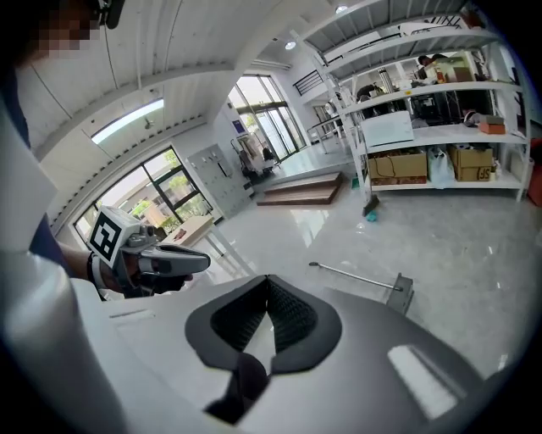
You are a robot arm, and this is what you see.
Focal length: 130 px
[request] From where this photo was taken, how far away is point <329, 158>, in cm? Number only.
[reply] 230.3
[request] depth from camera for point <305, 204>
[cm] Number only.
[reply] 196.4
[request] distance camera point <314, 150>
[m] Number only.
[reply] 3.872
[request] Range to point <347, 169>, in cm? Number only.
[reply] 175.5
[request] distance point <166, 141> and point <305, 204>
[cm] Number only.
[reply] 393.6
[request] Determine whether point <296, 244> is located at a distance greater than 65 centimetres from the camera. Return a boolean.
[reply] true
